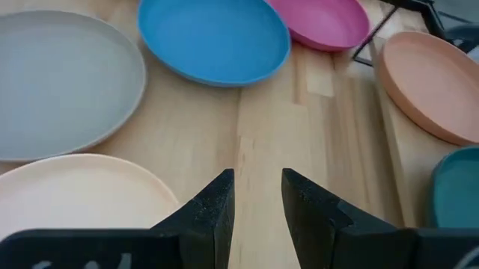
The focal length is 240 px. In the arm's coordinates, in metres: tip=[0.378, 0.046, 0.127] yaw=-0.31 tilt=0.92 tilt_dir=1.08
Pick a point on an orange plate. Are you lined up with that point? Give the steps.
Orange plate: at (428, 72)
Where the gripper would land if lowered straight down: (215, 229)
Offset right in the image ~ 0.294 m
Offset up in the image ~ 0.218 m
Image right, in the arm's axes = (cos(yaw), sin(yaw)) = (cos(-0.31), sin(-0.31)) = (0.952, -0.305)
Image up, in the arm's axes = (-sin(yaw), cos(yaw)) = (0.305, 0.952)
Move = offset right * image right + offset up * image up = 0.294 * (0.952, -0.305) + 0.218 * (0.305, 0.952) = (0.346, 0.118) m
Target = tip + move = (0.378, 0.046) + (0.346, 0.118) = (0.724, 0.164) m
Distance to move = sqrt(0.346**2 + 0.118**2) = 0.366 m
Lined up (within 0.02 m)? 0.366 >= 0.02, so no
